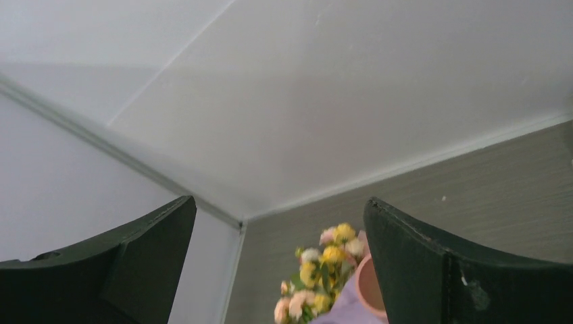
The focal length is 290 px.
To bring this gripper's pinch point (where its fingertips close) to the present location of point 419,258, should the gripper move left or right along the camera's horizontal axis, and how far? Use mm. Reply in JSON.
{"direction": "right", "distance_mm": 45}

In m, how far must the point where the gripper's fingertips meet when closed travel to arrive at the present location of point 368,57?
0.517

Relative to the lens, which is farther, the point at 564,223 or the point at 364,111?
the point at 364,111

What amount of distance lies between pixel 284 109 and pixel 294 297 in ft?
1.520

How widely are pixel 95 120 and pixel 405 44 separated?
2.795 ft

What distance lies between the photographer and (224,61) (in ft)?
2.101

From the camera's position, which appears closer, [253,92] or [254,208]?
[253,92]

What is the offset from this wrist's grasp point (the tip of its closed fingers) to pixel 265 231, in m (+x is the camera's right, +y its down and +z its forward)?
(-0.058, 0.217, 0.898)

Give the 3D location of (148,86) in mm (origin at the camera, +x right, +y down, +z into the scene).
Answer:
(-336, -200, 728)

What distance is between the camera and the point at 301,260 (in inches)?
30.34

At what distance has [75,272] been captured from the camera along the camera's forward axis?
2.51 inches

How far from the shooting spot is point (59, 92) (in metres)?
0.791

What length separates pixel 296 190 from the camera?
0.972 metres

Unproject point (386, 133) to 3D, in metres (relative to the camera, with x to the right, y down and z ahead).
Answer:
(0.257, -0.078, 0.722)

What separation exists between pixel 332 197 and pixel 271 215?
266 mm

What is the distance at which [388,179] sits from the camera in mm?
807

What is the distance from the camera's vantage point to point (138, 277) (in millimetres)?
91

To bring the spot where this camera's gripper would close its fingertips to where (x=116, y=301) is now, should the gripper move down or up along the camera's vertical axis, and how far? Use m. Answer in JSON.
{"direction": "down", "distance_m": 0.019}

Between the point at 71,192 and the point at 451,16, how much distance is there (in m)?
0.995

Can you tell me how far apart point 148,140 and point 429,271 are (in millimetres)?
938

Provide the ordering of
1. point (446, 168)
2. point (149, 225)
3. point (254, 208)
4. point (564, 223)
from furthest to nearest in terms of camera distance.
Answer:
point (254, 208), point (446, 168), point (564, 223), point (149, 225)

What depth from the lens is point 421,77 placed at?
23.35 inches

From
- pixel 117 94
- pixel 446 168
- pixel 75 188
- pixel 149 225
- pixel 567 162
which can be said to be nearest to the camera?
pixel 149 225

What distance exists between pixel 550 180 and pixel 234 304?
0.885 m

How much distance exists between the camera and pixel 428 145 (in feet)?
2.388

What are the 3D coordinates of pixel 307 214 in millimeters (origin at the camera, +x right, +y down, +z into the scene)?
(80, 160, 947)
